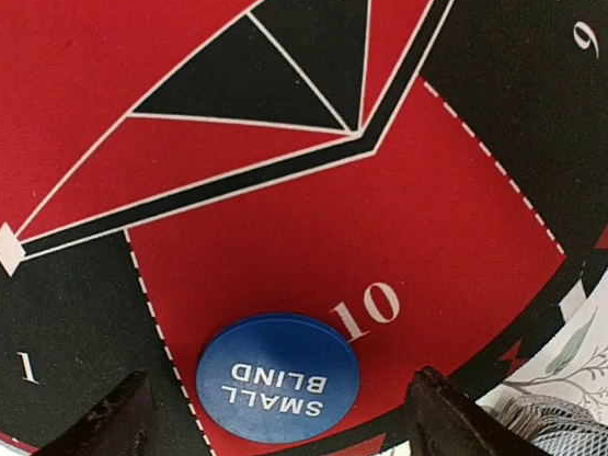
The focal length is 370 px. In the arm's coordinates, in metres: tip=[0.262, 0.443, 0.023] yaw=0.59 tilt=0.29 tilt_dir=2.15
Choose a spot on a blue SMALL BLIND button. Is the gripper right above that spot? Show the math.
Blue SMALL BLIND button: pixel (278, 377)
Where the gripper would land: (281, 379)
Offset right in the image ~ -0.001 m
Offset up in the image ~ 0.001 m
Image right, in the arm's axes = (cos(yaw), sin(yaw)) = (cos(0.59), sin(0.59)) = (0.831, 0.556)
Image up, in the arm's axes = (-sin(yaw), cos(yaw)) = (-0.556, 0.831)
Move = offset right * image right + offset up * image up = -0.001 * (0.831, 0.556) + 0.001 * (-0.556, 0.831) = (-0.001, 0.000) m
New position = tip + move = (0.262, 0.443) + (-0.001, 0.000) = (0.261, 0.443) m
Length of the move = sqrt((-0.001)**2 + 0.000**2) = 0.001 m
Lined up (within 0.02 m)? 0.001 < 0.02, so yes
